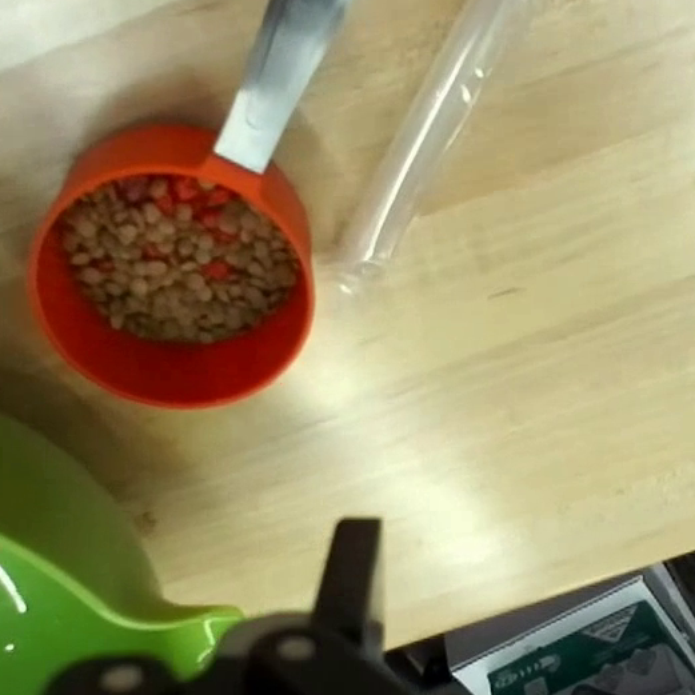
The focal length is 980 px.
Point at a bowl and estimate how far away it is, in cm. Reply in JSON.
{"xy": [172, 375], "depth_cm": 28.9}
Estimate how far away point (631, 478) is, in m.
0.372
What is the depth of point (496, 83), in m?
0.270
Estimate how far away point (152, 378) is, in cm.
28.7
